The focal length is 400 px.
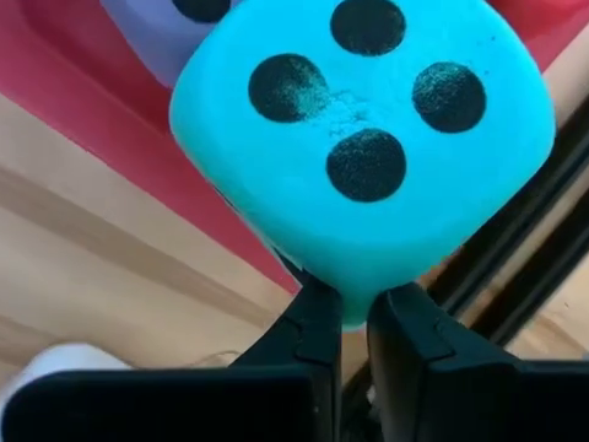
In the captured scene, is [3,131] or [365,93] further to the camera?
[3,131]

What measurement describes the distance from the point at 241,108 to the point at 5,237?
17.6cm

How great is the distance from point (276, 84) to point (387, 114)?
2.6cm

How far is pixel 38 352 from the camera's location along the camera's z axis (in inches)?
9.05

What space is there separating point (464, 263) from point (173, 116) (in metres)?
0.217

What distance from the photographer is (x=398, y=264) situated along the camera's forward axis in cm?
8.8

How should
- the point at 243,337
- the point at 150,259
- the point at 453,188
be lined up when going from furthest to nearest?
the point at 243,337
the point at 150,259
the point at 453,188

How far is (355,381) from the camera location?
27.9 centimetres

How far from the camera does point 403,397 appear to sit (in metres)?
0.068

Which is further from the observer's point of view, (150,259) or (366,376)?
(366,376)

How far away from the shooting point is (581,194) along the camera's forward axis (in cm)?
25.7

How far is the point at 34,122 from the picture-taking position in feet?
0.625

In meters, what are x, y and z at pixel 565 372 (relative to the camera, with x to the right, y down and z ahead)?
(0.023, 0.013, 0.033)

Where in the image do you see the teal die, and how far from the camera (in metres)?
(362,135), 0.089 metres

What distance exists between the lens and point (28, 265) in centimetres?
21.2

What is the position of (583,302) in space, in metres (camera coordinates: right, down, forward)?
(0.226, 0.064, 0.296)

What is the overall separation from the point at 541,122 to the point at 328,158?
0.166ft

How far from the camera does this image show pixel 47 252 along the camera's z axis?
21.2 centimetres
